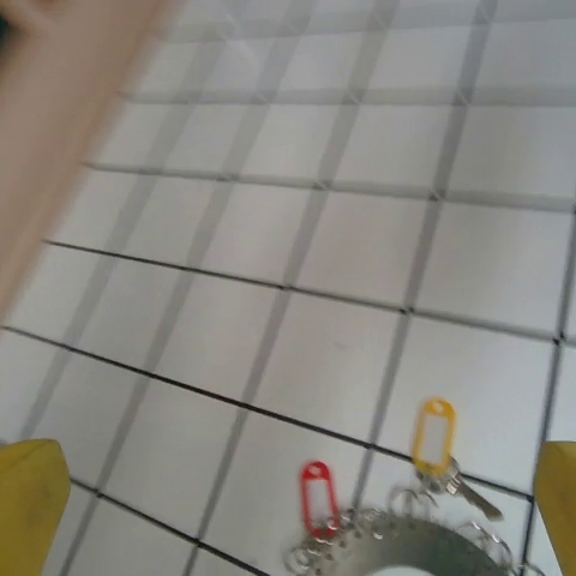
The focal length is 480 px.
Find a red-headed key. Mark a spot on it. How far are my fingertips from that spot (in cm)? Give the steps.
Where the fingertips would meet: pixel (301, 463), depth ≈ 9.4 cm
Red-headed key: pixel (316, 483), depth ≈ 32.4 cm
Ahead = object depth - fingertip depth = 32.4 - 9.4 = 23.0 cm
Right of the fingertips ≈ 1.4 cm
Down from the fingertips ≈ 9.7 cm
Straight-line distance = √(ahead² + right² + down²) = √(23.0² + 1.4² + 9.7²) = 25.0 cm
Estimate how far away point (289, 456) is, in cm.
33.7
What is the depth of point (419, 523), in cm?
29.1
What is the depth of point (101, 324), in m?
0.446
